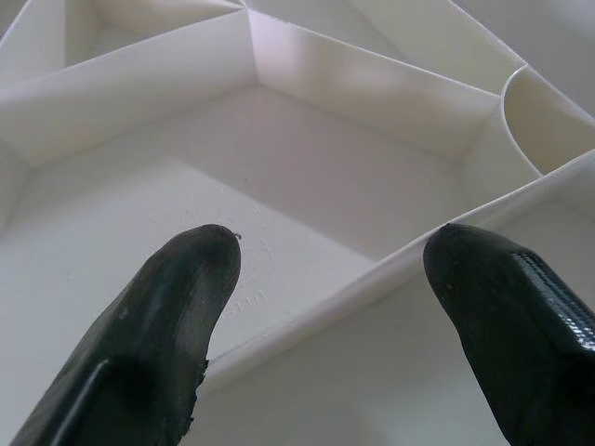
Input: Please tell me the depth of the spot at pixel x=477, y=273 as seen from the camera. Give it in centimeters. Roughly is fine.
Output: 8cm from the camera.
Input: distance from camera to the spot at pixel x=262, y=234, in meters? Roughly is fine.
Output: Estimated at 0.16m.
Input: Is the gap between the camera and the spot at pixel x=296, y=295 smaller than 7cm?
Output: No.
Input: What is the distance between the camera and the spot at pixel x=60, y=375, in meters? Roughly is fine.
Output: Around 0.06m.
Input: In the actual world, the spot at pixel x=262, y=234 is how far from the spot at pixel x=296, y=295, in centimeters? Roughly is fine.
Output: Approximately 3cm.
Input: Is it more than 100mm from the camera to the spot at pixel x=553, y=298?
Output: No.
